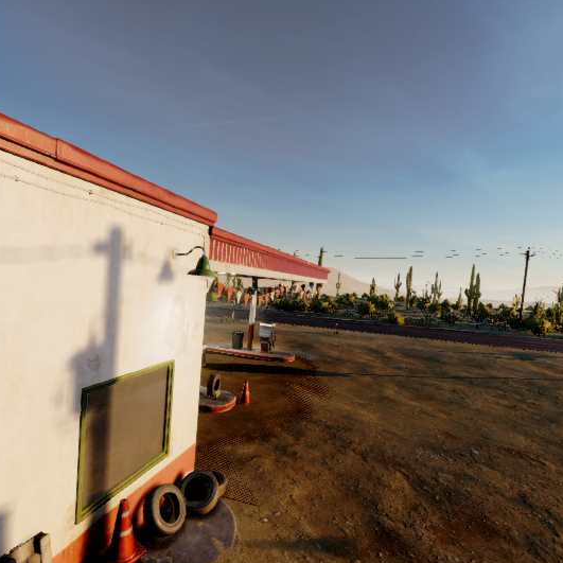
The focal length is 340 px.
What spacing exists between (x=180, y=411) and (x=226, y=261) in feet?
9.82

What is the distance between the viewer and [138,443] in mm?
4723

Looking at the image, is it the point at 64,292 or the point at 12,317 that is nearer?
the point at 12,317

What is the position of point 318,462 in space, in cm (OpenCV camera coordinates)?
(81, 399, 723)

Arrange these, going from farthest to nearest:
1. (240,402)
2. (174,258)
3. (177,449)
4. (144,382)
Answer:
(240,402) → (177,449) → (174,258) → (144,382)

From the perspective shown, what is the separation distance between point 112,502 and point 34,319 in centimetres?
274

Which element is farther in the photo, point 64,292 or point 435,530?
point 435,530

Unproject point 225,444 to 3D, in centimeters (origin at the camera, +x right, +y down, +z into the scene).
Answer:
(-133, 387, 776)

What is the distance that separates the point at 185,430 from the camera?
228 inches

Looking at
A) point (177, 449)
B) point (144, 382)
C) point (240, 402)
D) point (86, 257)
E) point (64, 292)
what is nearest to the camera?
point (64, 292)

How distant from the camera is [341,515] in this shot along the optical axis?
5.60 meters

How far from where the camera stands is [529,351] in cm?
2281

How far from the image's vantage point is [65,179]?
3.40 m

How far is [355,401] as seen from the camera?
1150cm

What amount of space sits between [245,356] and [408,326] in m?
22.2

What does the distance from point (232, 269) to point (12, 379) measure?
459cm

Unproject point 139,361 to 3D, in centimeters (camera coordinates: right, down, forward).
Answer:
(-195, 110, 457)

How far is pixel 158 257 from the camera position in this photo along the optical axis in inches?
191

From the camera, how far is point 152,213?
4.66m

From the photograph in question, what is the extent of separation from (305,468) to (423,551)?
2.62m

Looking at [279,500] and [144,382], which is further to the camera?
[279,500]

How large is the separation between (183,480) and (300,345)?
50.3 ft

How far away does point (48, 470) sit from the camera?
132 inches
